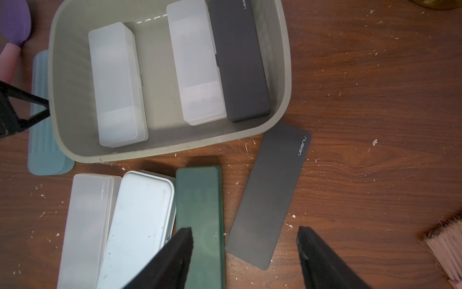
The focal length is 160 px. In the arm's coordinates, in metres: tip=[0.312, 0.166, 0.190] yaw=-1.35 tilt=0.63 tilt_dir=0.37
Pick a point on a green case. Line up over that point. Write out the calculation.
Green case: pixel (199, 198)
Where the gripper would land: (248, 198)
Gap right in the picture ~ -0.074 m
Gap up in the picture ~ 0.000 m
Picture right, in the arm's axes = (cos(yaw), sin(yaw)) = (cos(-1.35), sin(-1.35)) = (0.219, -0.976)
Picture up, in the arm's axes = (-sin(yaw), cos(yaw)) = (0.976, 0.219)
Move = gap right * picture right + gap up * picture up = -0.074 * (0.219, -0.976) + 0.000 * (0.976, 0.219) = (-0.016, 0.072) m
Goal = tip + move = (0.312, 0.166) + (-0.016, 0.072) = (0.296, 0.238) m
Distance to move = sqrt((-0.016)**2 + 0.072**2) = 0.074 m
Already lined up (within 0.02 m)? 0.074 >= 0.02, so no
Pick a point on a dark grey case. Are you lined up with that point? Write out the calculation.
Dark grey case: pixel (281, 155)
Where the gripper would land: (248, 198)
Gap right in the picture ~ 0.050 m
Gap up in the picture ~ 0.059 m
Picture right, in the arm's axes = (cos(yaw), sin(yaw)) = (cos(-1.35), sin(-1.35)) = (0.219, -0.976)
Picture up, in the arm's axes = (-sin(yaw), cos(yaw)) = (0.976, 0.219)
Move = gap right * picture right + gap up * picture up = 0.050 * (0.219, -0.976) + 0.059 * (0.976, 0.219) = (0.069, -0.036) m
Goal = tip + move = (0.312, 0.166) + (0.069, -0.036) = (0.381, 0.130) m
Distance to move = sqrt(0.069**2 + (-0.036)**2) = 0.078 m
Lined up (within 0.02 m)? 0.078 >= 0.02, so no
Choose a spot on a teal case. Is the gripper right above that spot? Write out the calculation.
Teal case: pixel (47, 160)
Where the gripper would land: (248, 198)
Gap right in the picture ~ -0.369 m
Gap up in the picture ~ 0.054 m
Picture right, in the arm's axes = (cos(yaw), sin(yaw)) = (cos(-1.35), sin(-1.35)) = (0.219, -0.976)
Picture up, in the arm's axes = (-sin(yaw), cos(yaw)) = (0.976, 0.219)
Move = gap right * picture right + gap up * picture up = -0.369 * (0.219, -0.976) + 0.054 * (0.976, 0.219) = (-0.028, 0.372) m
Goal = tip + move = (0.312, 0.166) + (-0.028, 0.372) = (0.284, 0.538) m
Distance to move = sqrt((-0.028)**2 + 0.372**2) = 0.373 m
Lined up (within 0.02 m)? 0.373 >= 0.02, so no
